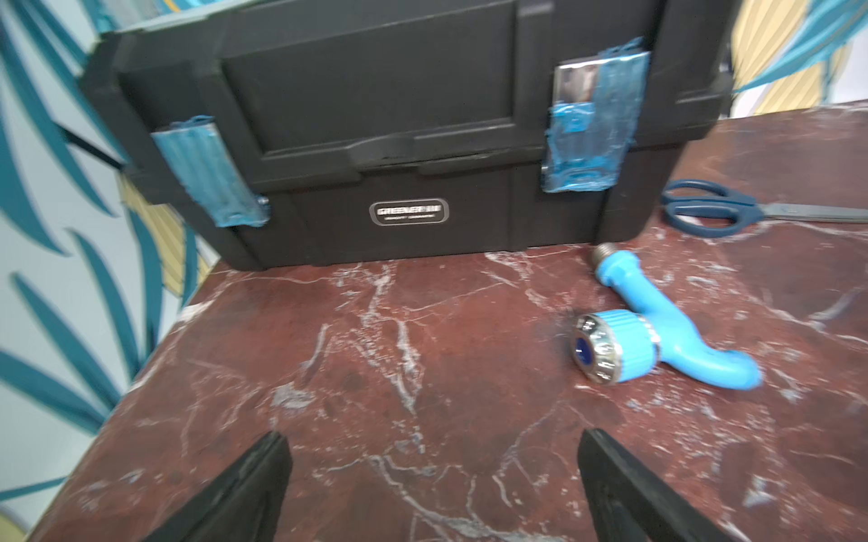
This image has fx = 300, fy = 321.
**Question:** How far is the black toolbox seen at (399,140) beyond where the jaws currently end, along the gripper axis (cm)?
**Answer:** The black toolbox seen at (399,140): 14.6 cm.

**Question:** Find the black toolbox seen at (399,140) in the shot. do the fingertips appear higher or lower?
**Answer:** In the shot, the fingertips appear lower than the black toolbox seen at (399,140).

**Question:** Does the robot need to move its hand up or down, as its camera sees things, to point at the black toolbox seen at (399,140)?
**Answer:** Up in the wrist-cam view.

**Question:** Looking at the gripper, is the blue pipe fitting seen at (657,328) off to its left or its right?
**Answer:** I'd say right.

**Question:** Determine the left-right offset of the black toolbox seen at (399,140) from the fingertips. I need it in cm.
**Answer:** It's 2.2 cm to the left.

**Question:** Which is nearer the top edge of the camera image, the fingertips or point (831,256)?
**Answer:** Point (831,256) is nearer the top of the camera image than the fingertips.

